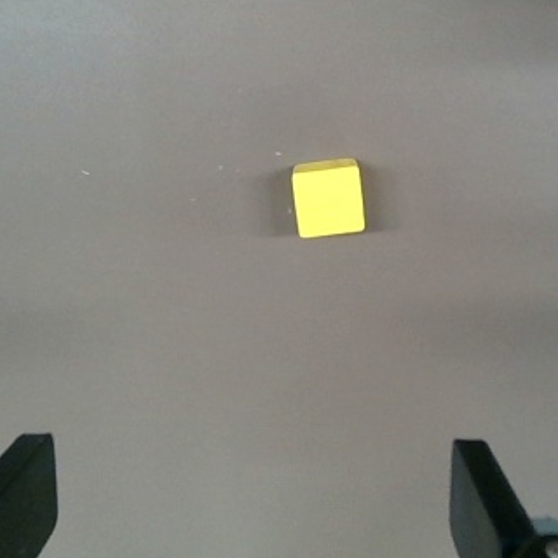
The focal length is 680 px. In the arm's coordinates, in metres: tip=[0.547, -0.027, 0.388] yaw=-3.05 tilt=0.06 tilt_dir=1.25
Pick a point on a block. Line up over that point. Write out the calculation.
Block: at (326, 197)
Where the gripper would land: (296, 215)
Gap right in the image ~ 0.021 m
Gap up in the image ~ 0.012 m
Image right, in the arm's axes = (cos(yaw), sin(yaw)) = (cos(-3.05), sin(-3.05)) = (-0.996, -0.091)
Image up, in the arm's axes = (-sin(yaw), cos(yaw)) = (0.091, -0.996)
Move = gap right * image right + gap up * image up = 0.021 * (-0.996, -0.091) + 0.012 * (0.091, -0.996) = (-0.020, -0.014) m
Goal = tip + move = (0.547, -0.027) + (-0.020, -0.014) = (0.527, -0.041) m
Length of the move = sqrt((-0.020)**2 + (-0.014)**2) = 0.024 m
Already lined up (within 0.02 m)? 0.024 >= 0.02, so no
